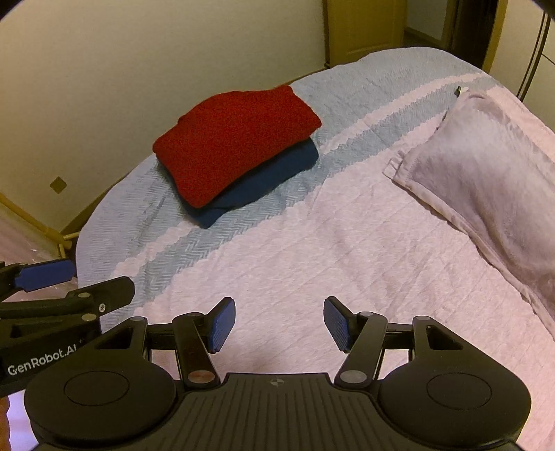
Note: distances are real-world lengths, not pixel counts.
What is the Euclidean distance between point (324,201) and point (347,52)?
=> roughly 166 centimetres
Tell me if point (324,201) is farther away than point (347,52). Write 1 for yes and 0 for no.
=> 0
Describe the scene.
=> Folded red and dark blue cloth items lie stacked on a pale bed-like surface with grey stripes near its edge. A pale pillow-like item sits on the right, and a plain wall is on the left. Black gripper parts fill the bottom of the view.
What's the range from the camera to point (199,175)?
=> 44 centimetres from the camera.
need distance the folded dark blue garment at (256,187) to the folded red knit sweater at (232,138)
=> About 11 centimetres apart.
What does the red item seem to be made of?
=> It seems to be made of soft fabric.
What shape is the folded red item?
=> Roughly rectangular
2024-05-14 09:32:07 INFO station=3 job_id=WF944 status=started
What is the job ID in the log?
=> WF944
